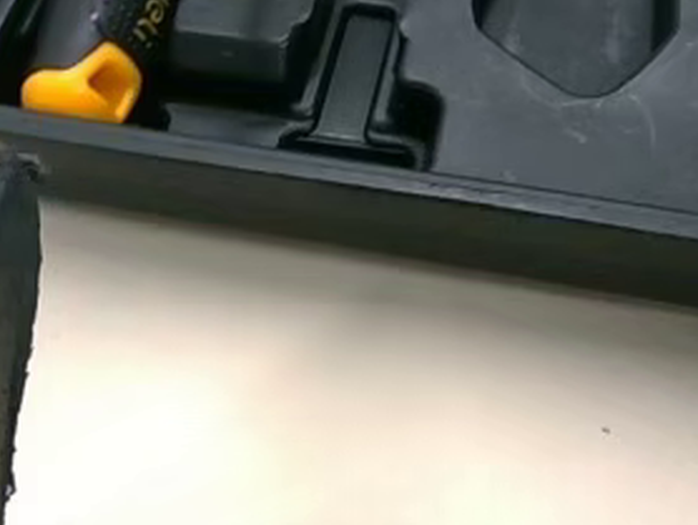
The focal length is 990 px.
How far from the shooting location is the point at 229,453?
0.17 metres

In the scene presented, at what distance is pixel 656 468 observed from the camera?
165 mm

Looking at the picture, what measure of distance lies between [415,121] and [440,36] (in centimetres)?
1.8

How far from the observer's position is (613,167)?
0.18 m

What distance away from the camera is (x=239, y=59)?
198mm

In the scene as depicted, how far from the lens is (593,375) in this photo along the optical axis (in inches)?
6.90

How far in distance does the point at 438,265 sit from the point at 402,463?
4.1 centimetres

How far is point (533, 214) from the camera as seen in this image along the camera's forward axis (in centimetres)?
16.2

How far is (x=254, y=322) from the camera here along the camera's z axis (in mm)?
189

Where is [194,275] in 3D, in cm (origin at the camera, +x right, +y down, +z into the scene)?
(-3.1, 0.2, 19.6)

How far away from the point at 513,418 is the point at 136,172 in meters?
0.08

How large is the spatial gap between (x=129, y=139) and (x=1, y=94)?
3.4 centimetres

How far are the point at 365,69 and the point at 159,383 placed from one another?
0.08m

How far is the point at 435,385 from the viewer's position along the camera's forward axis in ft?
0.58

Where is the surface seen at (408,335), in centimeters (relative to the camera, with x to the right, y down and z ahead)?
(1.1, 1.3, 18.4)

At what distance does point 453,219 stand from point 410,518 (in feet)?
0.17

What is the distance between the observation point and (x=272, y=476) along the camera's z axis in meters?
0.17

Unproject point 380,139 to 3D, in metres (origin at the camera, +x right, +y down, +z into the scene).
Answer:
(0.006, -0.025, 0.199)
